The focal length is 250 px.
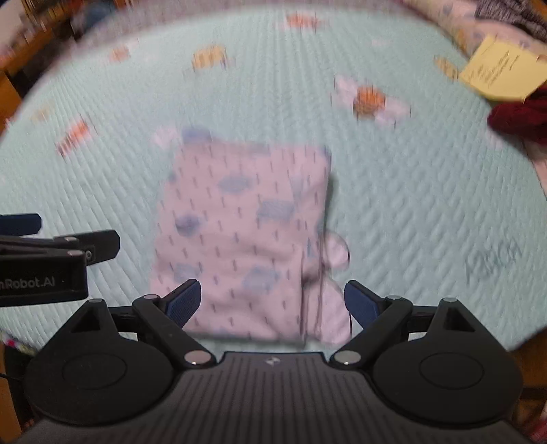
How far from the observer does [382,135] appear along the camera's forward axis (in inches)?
13.18

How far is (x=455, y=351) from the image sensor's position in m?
0.048

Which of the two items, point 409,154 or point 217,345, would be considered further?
point 409,154

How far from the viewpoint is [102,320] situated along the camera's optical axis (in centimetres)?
6.5

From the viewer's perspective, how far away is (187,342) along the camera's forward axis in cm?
6.3

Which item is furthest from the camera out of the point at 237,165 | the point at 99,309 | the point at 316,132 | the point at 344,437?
the point at 316,132

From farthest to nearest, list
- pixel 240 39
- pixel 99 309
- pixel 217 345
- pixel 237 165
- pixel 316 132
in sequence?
pixel 240 39 → pixel 316 132 → pixel 237 165 → pixel 217 345 → pixel 99 309

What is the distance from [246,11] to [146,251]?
802 mm

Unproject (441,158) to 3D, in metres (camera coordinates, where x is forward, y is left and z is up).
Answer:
(0.313, -0.249, 0.097)

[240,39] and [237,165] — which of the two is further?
[240,39]

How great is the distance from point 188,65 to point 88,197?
0.352m

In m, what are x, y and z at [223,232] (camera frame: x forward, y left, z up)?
(0.249, 0.051, -0.009)

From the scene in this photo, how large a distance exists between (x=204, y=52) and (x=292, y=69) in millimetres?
234

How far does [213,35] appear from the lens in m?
0.532

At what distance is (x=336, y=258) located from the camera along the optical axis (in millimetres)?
264

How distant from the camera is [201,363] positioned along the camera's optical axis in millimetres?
54

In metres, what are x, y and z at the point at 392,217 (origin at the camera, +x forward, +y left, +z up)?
(0.277, -0.139, 0.006)

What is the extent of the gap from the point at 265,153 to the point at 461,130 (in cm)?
35.2

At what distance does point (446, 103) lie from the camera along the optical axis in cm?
37.4

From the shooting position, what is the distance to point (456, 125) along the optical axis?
34.6cm

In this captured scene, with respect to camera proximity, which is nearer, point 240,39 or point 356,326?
point 356,326

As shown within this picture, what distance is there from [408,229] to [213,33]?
666 millimetres

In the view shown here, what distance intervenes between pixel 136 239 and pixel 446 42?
3.251 ft
